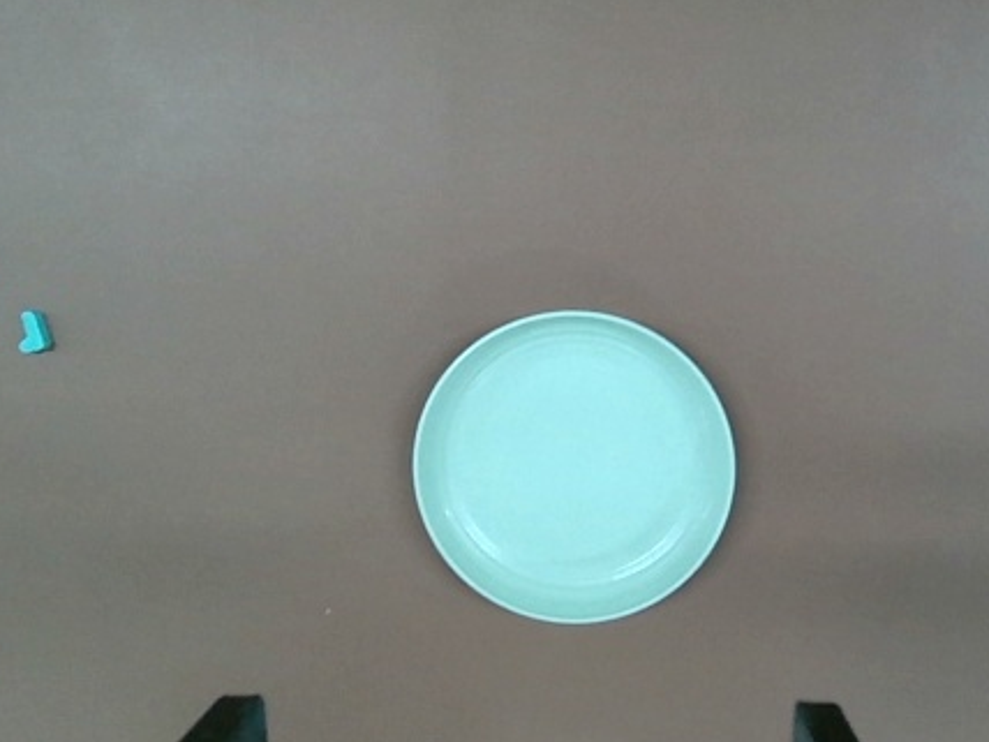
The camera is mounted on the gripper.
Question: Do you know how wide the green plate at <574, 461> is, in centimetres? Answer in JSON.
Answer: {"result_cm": 19.7}

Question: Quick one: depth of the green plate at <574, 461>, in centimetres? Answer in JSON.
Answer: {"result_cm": 56.9}

